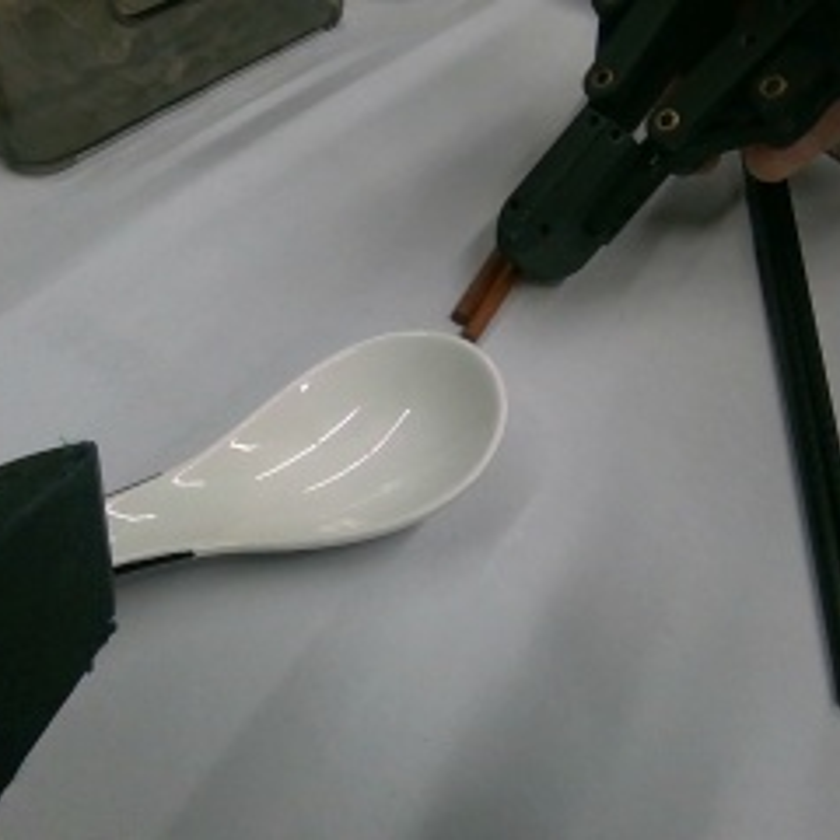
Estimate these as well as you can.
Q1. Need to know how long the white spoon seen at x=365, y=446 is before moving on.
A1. 0.068 m.

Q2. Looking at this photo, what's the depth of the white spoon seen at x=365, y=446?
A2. 0.154 m.

